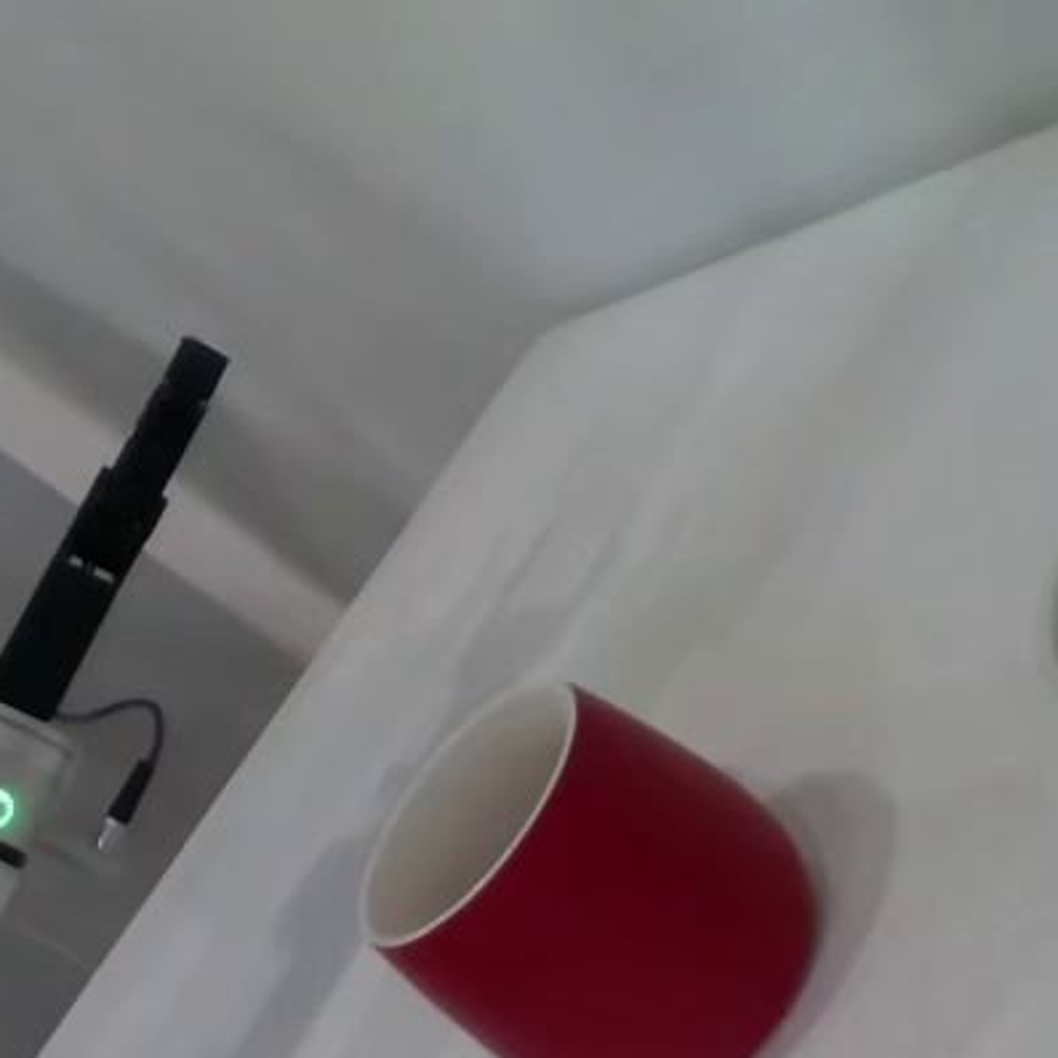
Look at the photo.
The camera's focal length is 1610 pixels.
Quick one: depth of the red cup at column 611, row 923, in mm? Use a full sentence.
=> The red cup at column 611, row 923 appears at a camera distance of 343 mm.
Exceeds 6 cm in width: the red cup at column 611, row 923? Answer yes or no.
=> Yes.
